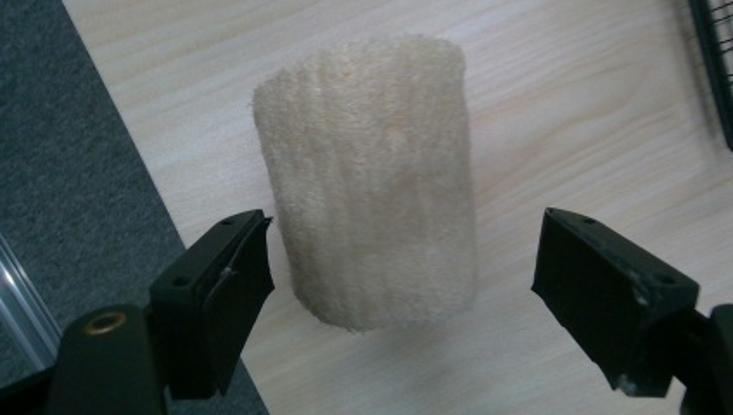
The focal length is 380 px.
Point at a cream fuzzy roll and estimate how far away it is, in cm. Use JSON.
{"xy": [362, 114], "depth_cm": 9.1}
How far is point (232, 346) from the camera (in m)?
0.077
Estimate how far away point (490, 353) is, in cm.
16.7
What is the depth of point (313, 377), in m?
0.164
